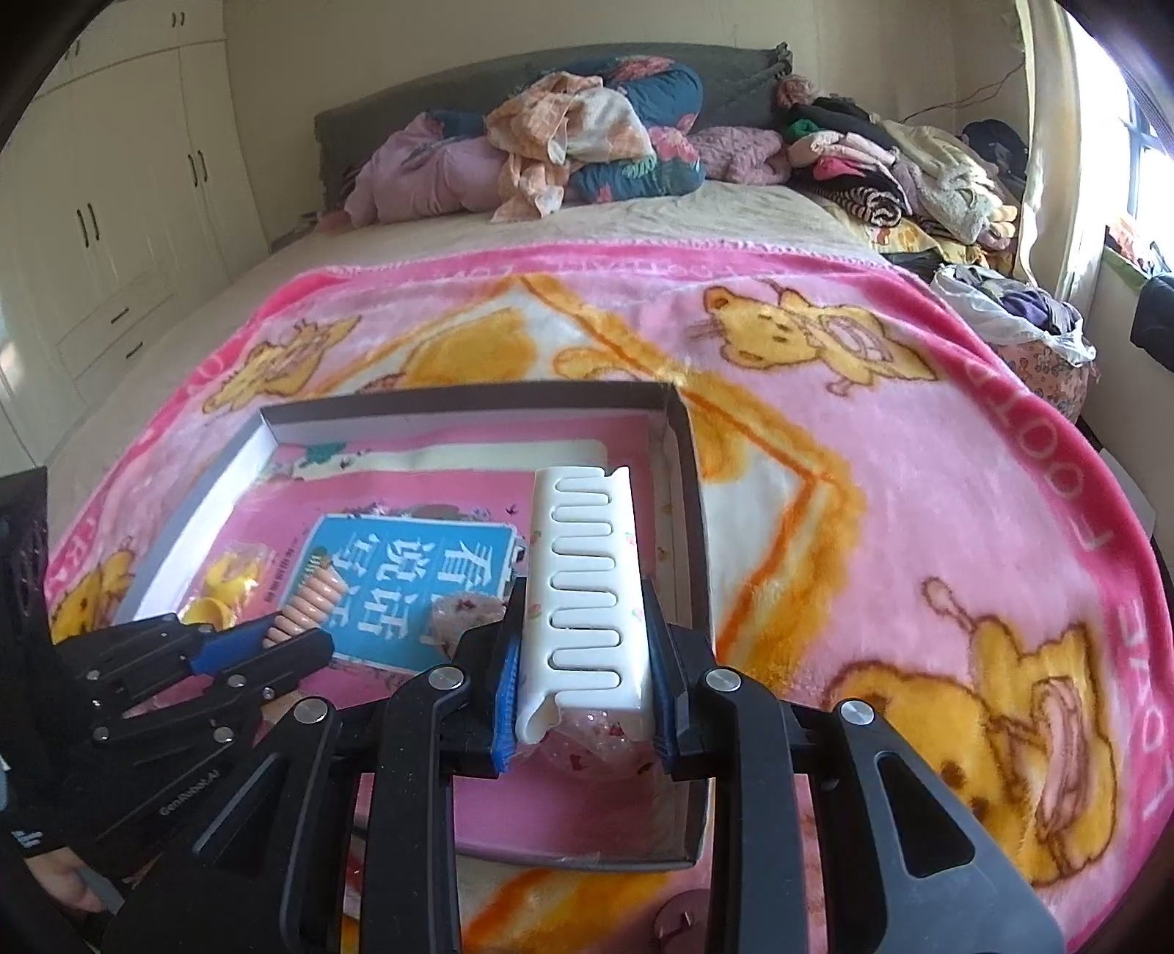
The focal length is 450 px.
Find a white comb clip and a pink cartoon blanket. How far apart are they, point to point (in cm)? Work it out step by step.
White comb clip: at (585, 637), depth: about 8.9 cm
Pink cartoon blanket: at (923, 544), depth: about 18.5 cm
Offset across the image: about 17.7 cm
Depth offset = 18.5 - 8.9 = 9.6 cm
Total distance = sqrt(offset across the image^2 + depth offset^2) = sqrt(17.7^2 + 9.6^2) = 20.1 cm
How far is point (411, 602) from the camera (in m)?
0.19
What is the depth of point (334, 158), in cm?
150.7
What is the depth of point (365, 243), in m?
0.98
